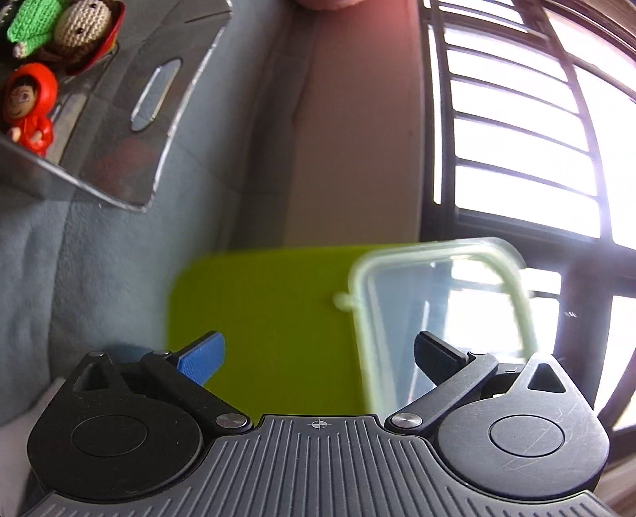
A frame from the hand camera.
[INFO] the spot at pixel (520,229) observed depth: 53.4cm.
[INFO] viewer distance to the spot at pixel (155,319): 31.0cm.
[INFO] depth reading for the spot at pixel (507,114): 55.2cm.
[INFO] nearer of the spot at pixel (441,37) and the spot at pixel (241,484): The spot at pixel (241,484).
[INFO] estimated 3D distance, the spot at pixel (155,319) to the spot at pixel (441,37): 91.6cm.
